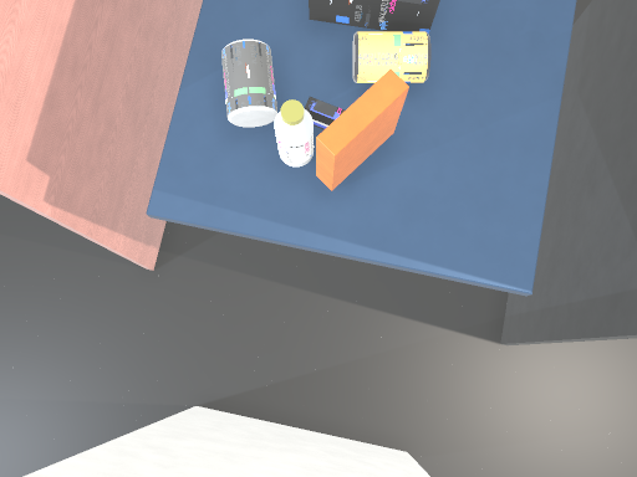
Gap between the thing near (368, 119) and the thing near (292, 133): 23 mm
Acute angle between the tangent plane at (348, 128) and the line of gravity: 90 degrees
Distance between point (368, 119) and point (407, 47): 188 mm
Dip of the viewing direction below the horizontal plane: 80 degrees
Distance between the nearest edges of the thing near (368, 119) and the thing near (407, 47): 45 mm
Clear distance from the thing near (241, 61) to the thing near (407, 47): 118 mm
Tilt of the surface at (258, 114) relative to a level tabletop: 88 degrees
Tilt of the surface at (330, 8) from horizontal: 90 degrees
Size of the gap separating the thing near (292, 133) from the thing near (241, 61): 23 mm
